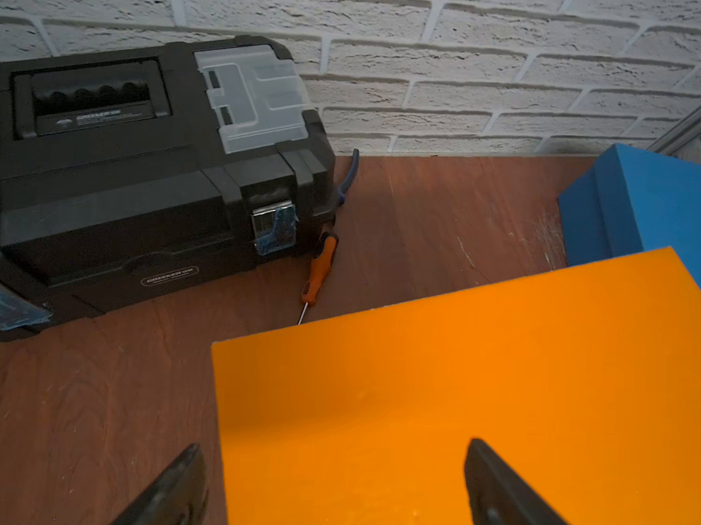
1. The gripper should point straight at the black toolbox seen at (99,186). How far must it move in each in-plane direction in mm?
194 millimetres left, 28 millimetres up
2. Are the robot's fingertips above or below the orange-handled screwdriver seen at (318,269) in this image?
below
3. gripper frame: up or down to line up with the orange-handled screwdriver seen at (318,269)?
down
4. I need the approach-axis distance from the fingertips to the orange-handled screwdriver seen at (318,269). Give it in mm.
315 millimetres
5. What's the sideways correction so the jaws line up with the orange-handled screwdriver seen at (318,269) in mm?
29 millimetres left
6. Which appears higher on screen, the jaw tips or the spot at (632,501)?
the jaw tips
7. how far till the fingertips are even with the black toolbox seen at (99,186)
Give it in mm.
195 millimetres
